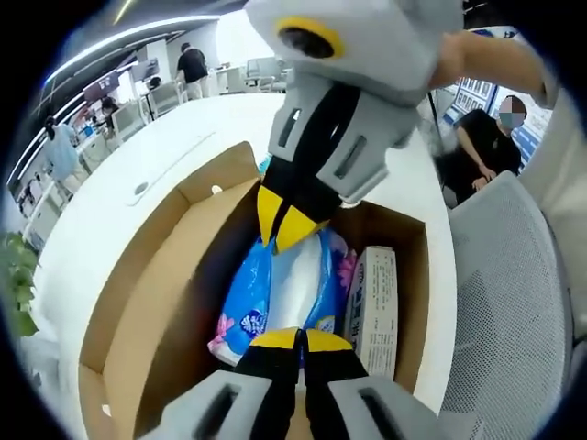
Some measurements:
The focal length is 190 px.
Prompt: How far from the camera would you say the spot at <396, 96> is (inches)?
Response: About 2.3 in from the camera.

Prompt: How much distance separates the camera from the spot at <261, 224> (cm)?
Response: It's about 13.5 cm away.

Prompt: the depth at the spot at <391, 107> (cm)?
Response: It's about 6.9 cm away.

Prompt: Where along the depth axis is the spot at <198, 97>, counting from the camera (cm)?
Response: Depth: 220.6 cm.

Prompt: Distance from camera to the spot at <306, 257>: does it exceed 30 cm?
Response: nope

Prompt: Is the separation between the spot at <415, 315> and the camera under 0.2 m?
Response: yep

